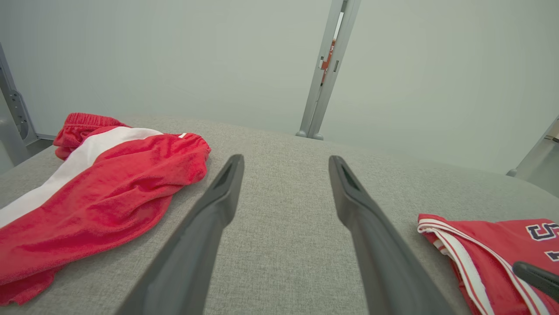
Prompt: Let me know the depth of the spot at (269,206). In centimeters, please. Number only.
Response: 25.2

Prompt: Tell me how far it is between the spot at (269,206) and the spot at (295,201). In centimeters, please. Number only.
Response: 3.4

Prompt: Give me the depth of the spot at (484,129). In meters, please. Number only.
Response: 0.790

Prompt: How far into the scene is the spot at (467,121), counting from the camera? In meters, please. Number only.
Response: 0.770

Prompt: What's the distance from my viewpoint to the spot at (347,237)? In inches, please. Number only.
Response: 9.3

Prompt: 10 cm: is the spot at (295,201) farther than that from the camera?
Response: Yes

